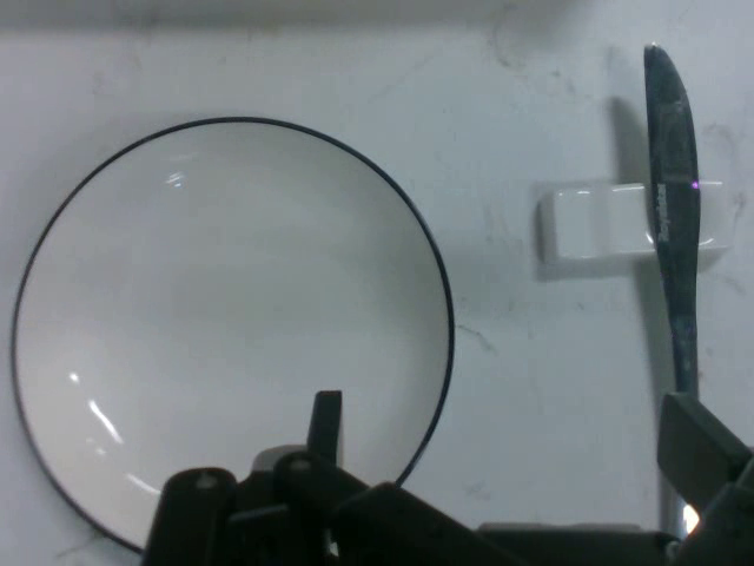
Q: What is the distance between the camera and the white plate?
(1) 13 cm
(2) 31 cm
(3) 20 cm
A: 2
